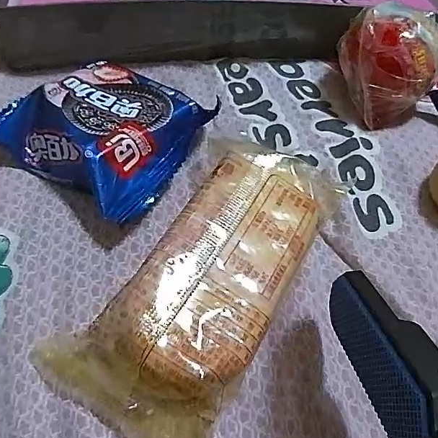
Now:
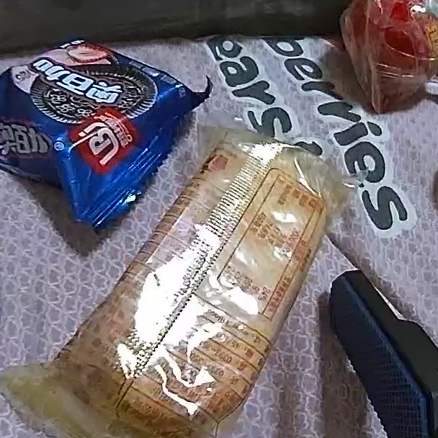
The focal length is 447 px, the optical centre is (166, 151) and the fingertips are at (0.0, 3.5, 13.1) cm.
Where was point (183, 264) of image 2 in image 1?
[195, 252]
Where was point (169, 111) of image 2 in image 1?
[184, 126]
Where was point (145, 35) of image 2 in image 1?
[161, 57]
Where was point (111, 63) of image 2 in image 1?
[132, 83]
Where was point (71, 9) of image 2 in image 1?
[94, 32]
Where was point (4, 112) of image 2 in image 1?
[37, 123]
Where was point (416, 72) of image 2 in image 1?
[405, 92]
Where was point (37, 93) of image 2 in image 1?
[67, 107]
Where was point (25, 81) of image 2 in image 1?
[57, 97]
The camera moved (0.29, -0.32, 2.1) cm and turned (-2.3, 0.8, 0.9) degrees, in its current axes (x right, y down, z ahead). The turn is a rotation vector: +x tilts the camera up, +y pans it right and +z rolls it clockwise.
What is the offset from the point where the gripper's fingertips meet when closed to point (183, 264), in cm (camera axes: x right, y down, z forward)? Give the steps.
Same point in image 1: (195, 252)
Lens distortion: small
With the camera's turn undone = (195, 252) rotated by (2.3, -0.8, -0.9) degrees = (190, 233)
Parallax in y = 233 - 264 = -31 px
Pixels from centre = 233 - 151 = 82 px
Depth = (focal length * move down - pixels from centre * move ahead) / parallax = (447 * (-0.32) - 82 * 2.1) / (-31) = (-143.04 - 172.2) / (-31) = -315.24 / (-31) = 10.2 cm
Right of the camera = (x - centre x) * depth / focal length = (183 - 166) * 10.2 / 447 = 0.4 cm
Down from the camera = (y - centre y) * depth / focal length = (264 - 151) * 10.2 / 447 = 2.6 cm
Offset = (right, down, depth) - fingertips = (0.4, 2.6, 10.2) - (0.0, 3.5, 13.1) = (0.4, -0.9, -2.9) cm
Between the fingers? maybe
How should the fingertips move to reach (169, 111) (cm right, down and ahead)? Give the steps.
Same point in image 1: (184, 126)
Lens distortion: small
With the camera's turn undone = (184, 126) rotated by (2.3, -0.8, -0.9) degrees = (177, 108)
Parallax in x = 177 - 169 = 8 px, too small to triangulate
Depth by eye ≈ 14.7 cm
Right of the camera = (x - centre x) * depth / focal length = (169 - 166) * 14.7 / 447 = 0.1 cm
Down from the camera = (y - centre y) * depth / focal length = (111 - 151) * 14.7 / 447 = -1.3 cm
Offset = (right, down, depth) - fingertips = (0.1, -1.3, 14.7) - (0.0, 3.5, 13.1) = (0.1, -4.8, 1.6) cm
Between the fingers? no
